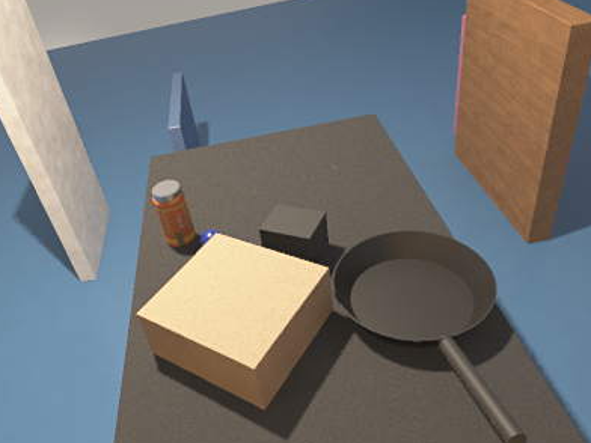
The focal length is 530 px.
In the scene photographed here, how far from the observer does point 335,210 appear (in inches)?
42.35

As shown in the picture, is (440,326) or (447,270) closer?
(440,326)

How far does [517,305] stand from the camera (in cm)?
180.9

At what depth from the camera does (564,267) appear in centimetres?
192.1

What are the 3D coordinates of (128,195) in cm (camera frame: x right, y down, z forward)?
(-84.8, -13.5, 260.5)

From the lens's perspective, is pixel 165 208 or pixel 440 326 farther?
pixel 165 208

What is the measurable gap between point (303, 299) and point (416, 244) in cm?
26.7

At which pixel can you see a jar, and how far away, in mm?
(174, 213), 979 mm

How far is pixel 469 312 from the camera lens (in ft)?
2.729

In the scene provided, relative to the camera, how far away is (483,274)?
85.0 cm

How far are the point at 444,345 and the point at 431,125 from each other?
7.228 ft

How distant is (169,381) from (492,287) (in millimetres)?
502

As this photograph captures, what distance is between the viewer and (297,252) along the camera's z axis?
0.930m

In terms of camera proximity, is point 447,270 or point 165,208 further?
point 165,208

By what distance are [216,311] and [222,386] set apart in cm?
11.0

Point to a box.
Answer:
[238, 317]

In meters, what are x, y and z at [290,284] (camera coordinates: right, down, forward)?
(-0.009, 0.093, 0.790)

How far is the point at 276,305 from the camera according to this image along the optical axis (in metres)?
0.758

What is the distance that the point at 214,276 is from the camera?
81.9cm

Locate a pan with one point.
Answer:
(424,302)
